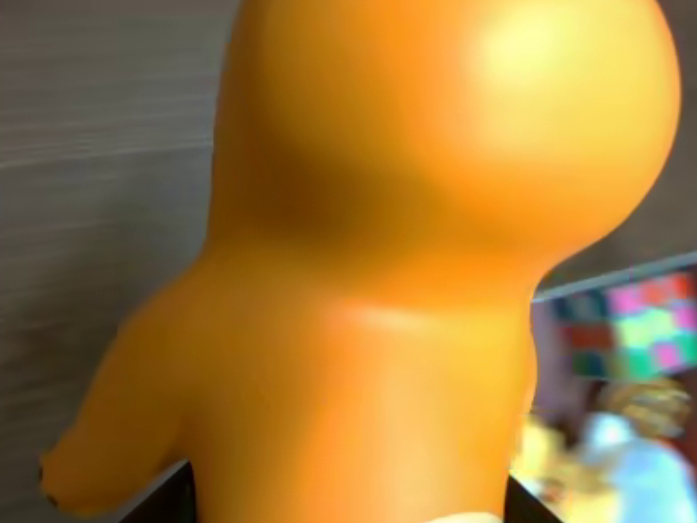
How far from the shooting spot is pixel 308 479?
0.064m

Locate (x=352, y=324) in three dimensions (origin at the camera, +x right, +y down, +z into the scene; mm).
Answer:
(1, 7, 68)

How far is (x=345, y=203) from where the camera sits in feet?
0.208

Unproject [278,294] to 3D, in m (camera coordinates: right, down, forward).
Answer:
(-0.008, 0.004, 0.070)

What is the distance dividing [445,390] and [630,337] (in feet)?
1.003

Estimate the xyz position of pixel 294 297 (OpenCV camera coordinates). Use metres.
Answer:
(-0.006, 0.004, 0.069)

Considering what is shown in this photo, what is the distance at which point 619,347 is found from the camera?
332 mm

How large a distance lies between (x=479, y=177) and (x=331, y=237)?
0.69 inches

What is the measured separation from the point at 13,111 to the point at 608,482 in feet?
1.245

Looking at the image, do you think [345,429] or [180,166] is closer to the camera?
[345,429]

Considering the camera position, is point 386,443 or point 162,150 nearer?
point 386,443

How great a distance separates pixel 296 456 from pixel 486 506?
0.026 meters

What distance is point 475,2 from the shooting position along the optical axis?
58 millimetres

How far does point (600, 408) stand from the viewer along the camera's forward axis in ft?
1.150

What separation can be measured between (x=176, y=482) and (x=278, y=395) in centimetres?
2.6

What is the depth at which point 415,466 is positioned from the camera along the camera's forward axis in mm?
67

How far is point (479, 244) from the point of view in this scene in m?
0.067

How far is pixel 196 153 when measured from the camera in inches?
12.98

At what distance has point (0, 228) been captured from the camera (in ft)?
0.977

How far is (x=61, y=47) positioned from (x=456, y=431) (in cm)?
32.7

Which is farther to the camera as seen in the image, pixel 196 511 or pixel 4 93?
pixel 4 93
